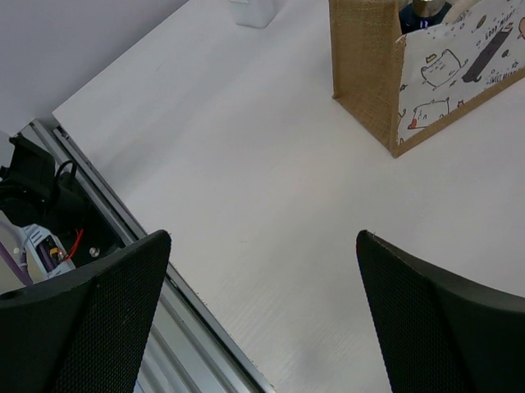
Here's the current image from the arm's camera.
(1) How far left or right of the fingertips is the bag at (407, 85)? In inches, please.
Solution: 5.7 in to the right
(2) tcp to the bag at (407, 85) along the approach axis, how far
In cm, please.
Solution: approx. 21.1 cm
